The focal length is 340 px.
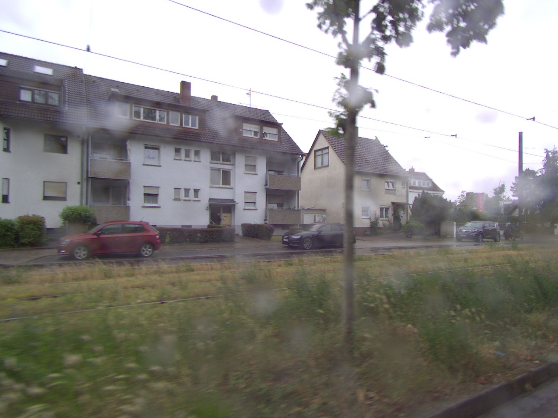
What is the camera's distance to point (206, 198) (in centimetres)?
2544

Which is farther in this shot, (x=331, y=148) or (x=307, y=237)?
(x=331, y=148)

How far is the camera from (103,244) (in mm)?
13552

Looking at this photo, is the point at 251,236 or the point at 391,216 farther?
the point at 391,216

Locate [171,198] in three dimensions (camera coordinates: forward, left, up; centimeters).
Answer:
(2399, 762, 75)

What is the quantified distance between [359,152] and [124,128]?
2373 centimetres

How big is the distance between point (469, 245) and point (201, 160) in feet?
59.0

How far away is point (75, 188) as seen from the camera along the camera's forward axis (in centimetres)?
2079

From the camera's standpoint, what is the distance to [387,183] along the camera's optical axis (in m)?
36.4

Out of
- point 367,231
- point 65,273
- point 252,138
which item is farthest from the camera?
point 367,231

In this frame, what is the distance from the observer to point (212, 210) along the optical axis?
85.7 feet

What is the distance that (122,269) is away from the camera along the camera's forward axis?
9.08 m

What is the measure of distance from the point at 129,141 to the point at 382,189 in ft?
81.0

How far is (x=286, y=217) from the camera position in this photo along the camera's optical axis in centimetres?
2856

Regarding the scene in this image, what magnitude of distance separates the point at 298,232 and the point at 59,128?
15.6 m

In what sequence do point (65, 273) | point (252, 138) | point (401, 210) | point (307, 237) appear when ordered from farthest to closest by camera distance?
point (401, 210) > point (252, 138) > point (307, 237) > point (65, 273)

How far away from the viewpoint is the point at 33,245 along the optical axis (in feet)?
50.6

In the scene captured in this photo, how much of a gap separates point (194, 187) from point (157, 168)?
2899 millimetres

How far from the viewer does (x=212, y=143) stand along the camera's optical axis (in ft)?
84.6

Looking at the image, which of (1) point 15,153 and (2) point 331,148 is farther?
(2) point 331,148

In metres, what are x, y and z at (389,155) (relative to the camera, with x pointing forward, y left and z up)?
(39.26, -12.37, 5.82)

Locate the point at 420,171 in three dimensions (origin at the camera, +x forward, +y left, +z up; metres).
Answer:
(76.83, -31.04, 7.94)

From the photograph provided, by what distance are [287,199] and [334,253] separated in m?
17.5
